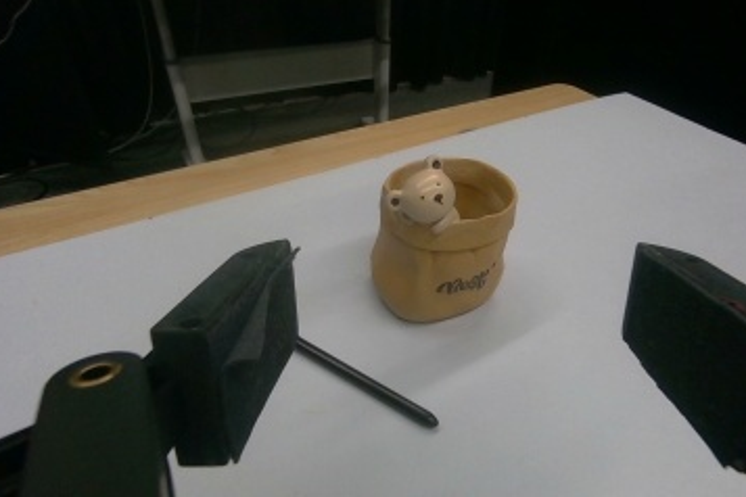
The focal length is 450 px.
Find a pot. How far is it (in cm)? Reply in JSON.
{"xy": [446, 247], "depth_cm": 24.2}
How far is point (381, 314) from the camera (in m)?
0.285
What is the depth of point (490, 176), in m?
0.281
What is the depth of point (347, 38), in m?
1.708
